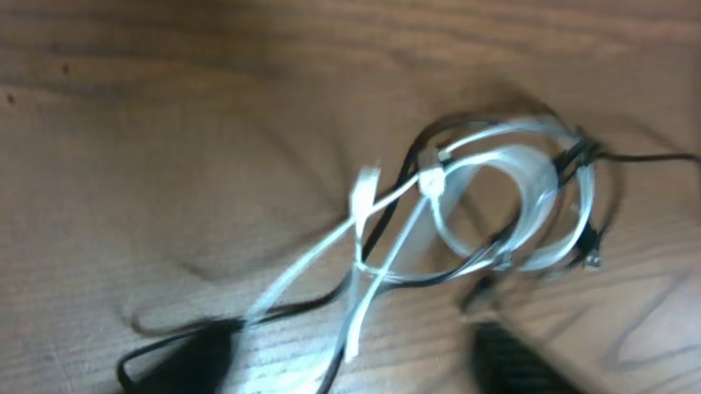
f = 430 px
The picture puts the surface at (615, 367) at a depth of 31.3 cm.
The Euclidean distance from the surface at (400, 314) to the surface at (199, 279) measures 11.6 cm.
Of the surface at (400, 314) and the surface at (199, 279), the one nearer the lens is the surface at (199, 279).
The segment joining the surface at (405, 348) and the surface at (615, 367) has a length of 17.7 cm.
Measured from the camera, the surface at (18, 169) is 19.1 cm away.
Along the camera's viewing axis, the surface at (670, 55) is 32.8 cm out.
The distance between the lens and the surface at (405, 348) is 25.6 cm.
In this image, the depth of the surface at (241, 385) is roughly 22.5 cm.
